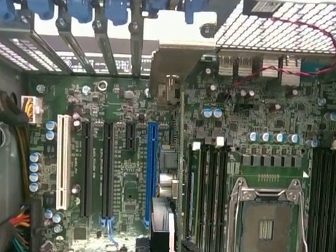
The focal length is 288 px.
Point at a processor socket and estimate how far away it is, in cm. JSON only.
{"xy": [264, 228], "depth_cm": 27.8}
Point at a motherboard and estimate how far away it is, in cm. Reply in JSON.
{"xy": [123, 103], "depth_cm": 26.6}
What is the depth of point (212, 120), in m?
0.271
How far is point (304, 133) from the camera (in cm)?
27.6
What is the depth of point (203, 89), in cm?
26.9
